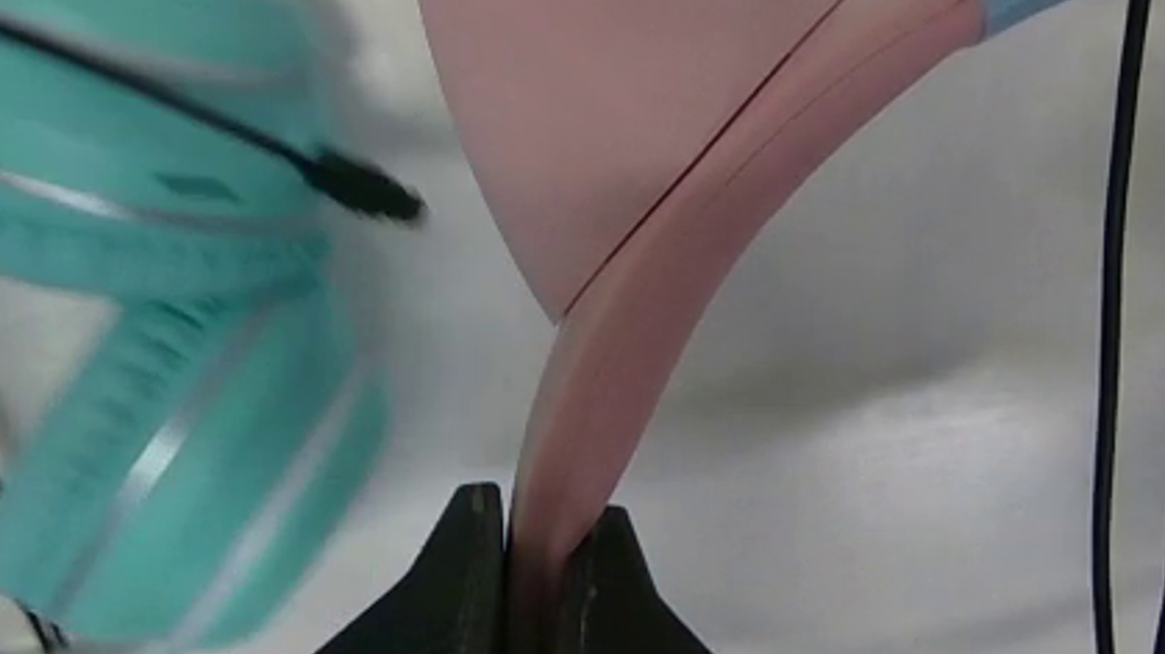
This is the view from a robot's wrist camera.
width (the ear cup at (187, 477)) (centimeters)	5.1
